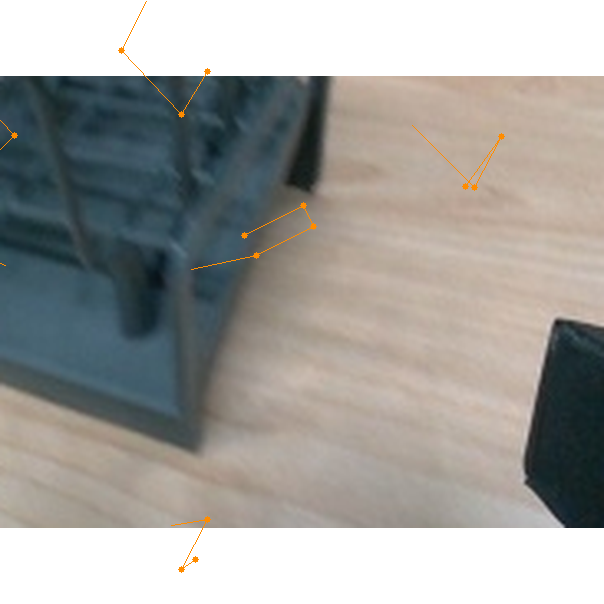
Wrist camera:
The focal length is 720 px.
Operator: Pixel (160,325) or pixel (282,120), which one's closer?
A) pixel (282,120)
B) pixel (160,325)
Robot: B) pixel (160,325)
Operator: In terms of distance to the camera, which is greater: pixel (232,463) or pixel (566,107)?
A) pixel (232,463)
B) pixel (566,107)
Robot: B) pixel (566,107)
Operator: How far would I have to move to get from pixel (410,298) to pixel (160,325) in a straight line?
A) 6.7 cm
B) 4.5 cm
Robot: A) 6.7 cm
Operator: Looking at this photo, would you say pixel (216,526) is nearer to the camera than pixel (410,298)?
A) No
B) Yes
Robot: B) Yes
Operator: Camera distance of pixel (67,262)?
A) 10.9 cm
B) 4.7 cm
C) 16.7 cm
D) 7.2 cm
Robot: C) 16.7 cm
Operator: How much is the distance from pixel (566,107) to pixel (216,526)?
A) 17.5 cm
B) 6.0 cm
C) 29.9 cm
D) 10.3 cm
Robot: A) 17.5 cm
